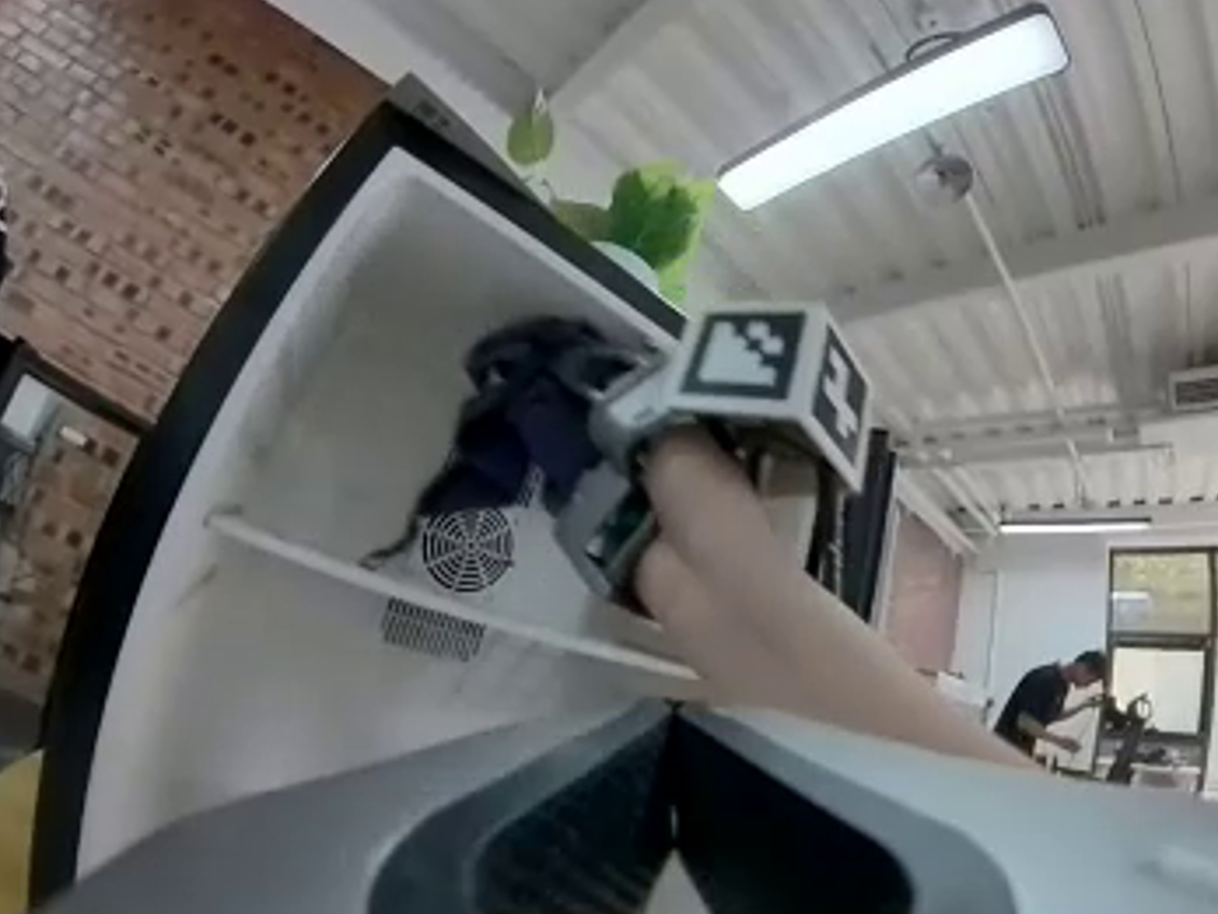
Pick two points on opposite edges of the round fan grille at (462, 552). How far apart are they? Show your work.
Real span ≈ 7.7 cm
Endpoints: (421, 559), (511, 545)
Span in the image = √((511 - 421)² + (559 - 545)²) = 91 px
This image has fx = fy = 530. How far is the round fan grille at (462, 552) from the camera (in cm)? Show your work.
Distance = focal length × real span / span in the image = 530 × 7.7 / 91 = 44.8 cm
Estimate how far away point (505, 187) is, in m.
0.271
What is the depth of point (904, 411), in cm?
350.0
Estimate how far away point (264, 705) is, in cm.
31.3
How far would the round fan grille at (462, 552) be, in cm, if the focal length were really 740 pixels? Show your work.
Distance = focal length × real span / span in the image = 740 × 7.7 / 91 = 62.6 cm
